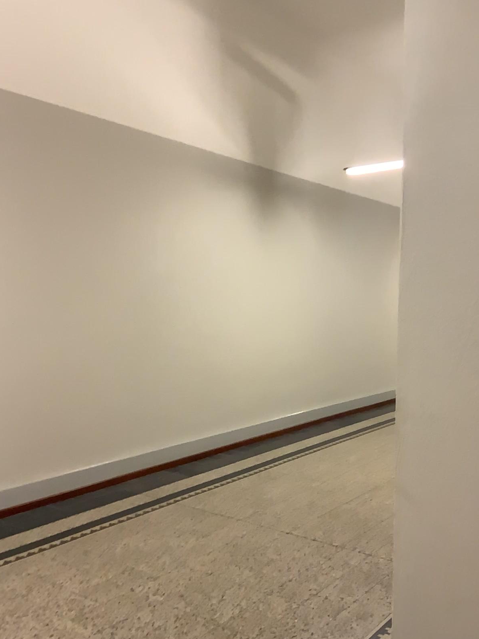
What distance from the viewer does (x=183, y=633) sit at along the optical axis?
2924mm

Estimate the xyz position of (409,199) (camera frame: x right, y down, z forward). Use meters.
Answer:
(0.41, -0.29, 1.53)

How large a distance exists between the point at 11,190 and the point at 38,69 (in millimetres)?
949

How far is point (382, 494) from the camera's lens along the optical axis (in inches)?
194

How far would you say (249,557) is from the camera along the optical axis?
3769 millimetres

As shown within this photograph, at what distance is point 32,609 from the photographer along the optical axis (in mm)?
3149

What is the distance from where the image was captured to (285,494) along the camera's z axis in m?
4.96

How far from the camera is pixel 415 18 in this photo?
151 cm

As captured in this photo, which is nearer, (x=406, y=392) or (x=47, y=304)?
(x=406, y=392)

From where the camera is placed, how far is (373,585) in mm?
3429

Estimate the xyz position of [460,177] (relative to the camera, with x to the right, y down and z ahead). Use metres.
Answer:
(0.50, -0.32, 1.44)

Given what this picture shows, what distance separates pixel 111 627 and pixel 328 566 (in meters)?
1.29

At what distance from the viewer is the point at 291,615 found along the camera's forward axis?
3.09 meters

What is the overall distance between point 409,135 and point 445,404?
25.2 inches

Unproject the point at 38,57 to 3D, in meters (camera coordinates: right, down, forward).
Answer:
(-1.47, -1.92, 4.79)

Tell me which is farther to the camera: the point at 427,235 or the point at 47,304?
the point at 47,304

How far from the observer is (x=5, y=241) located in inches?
180

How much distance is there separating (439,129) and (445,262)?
302 millimetres

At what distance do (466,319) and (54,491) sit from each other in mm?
4152

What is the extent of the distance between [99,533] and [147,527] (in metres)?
0.31
